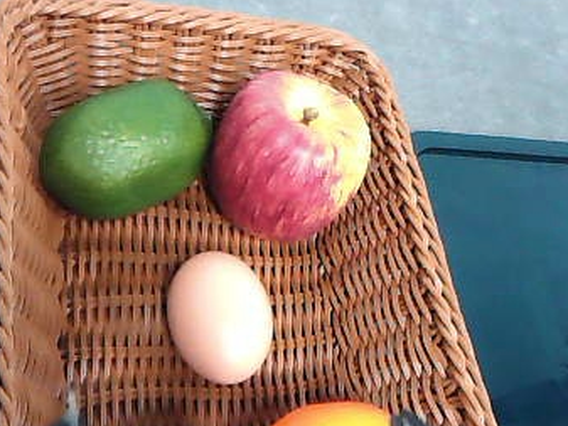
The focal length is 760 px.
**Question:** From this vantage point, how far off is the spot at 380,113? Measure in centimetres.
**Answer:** Roughly 38.3 cm.

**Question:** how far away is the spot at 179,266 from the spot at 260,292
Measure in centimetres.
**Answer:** I'd say 5.4 cm.

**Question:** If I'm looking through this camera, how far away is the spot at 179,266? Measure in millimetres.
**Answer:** I'd say 358 mm.

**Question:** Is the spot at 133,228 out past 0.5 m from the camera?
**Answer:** no

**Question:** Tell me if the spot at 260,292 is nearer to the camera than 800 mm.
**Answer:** yes

